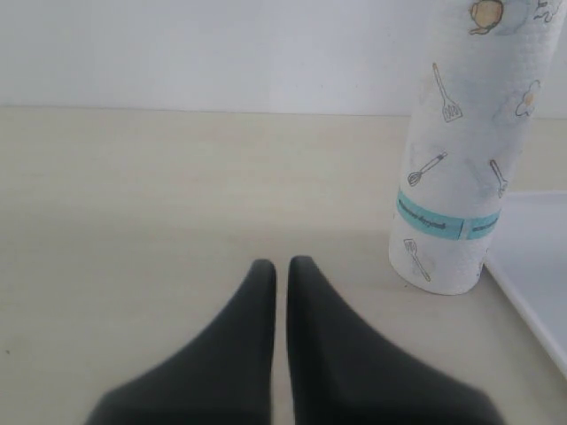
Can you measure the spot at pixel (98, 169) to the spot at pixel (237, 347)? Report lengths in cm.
about 48.4 centimeters
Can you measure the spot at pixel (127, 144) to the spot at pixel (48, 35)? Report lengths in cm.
about 20.0 centimeters
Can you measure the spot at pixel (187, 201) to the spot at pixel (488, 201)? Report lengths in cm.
about 28.4 centimeters
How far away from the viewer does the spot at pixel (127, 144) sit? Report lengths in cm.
about 56.1 centimeters
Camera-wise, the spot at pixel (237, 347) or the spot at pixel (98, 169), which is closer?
the spot at pixel (237, 347)
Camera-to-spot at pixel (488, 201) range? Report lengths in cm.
about 31.6 centimeters
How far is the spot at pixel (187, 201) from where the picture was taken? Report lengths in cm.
about 45.6 centimeters
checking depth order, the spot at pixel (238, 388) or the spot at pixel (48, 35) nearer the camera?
the spot at pixel (238, 388)
